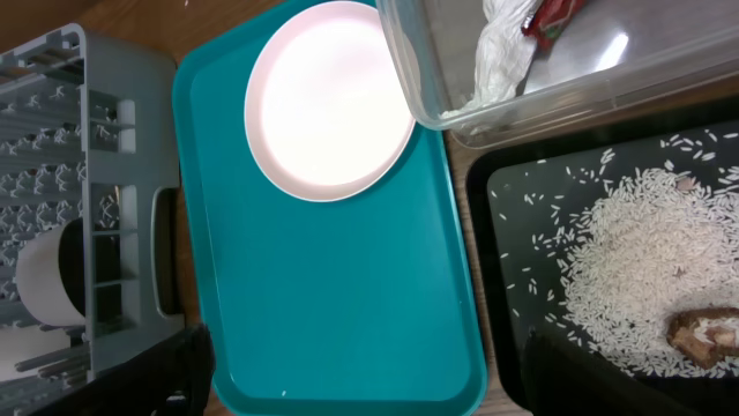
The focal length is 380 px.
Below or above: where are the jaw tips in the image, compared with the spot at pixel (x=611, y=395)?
above
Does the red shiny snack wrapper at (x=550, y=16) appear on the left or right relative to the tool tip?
right
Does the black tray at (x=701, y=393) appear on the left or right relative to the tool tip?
right
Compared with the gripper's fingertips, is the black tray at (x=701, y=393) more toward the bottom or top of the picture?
bottom
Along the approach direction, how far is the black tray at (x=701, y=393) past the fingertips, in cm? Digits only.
10.3
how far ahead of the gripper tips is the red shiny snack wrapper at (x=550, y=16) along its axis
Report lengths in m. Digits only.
0.215
